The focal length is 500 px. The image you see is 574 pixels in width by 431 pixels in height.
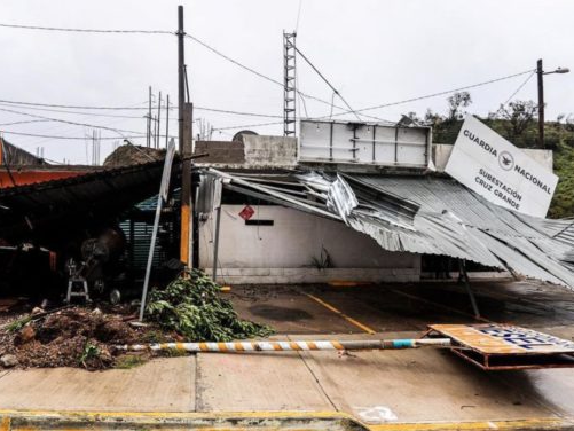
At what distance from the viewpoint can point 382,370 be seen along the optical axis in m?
6.70

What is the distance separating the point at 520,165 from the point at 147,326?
1267 centimetres

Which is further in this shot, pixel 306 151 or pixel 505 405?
pixel 306 151

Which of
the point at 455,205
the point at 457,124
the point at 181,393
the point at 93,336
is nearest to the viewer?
the point at 181,393

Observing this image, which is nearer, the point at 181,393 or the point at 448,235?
the point at 181,393

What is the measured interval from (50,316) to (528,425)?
6248 millimetres

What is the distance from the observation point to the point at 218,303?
27.7 feet

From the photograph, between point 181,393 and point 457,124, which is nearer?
point 181,393

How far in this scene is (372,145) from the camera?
49.6 feet

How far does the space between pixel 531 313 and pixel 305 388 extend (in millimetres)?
7171

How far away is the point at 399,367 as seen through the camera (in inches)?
270

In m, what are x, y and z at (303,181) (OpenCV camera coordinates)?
(0.43, -0.90, 13.31)

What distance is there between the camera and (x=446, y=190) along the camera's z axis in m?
14.5

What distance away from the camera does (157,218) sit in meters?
8.52

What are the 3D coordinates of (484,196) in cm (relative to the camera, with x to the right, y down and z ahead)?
(606, -58, 1508)

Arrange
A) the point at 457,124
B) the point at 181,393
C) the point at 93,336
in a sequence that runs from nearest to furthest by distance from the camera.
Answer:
1. the point at 181,393
2. the point at 93,336
3. the point at 457,124

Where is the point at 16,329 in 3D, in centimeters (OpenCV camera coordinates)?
(-402, 170, 774)

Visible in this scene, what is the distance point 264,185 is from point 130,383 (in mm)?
8218

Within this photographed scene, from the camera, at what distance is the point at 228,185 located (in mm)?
12068

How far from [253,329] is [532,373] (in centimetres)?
423

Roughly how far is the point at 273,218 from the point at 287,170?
1502 mm

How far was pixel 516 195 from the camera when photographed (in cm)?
1536

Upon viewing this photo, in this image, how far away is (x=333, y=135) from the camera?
584 inches
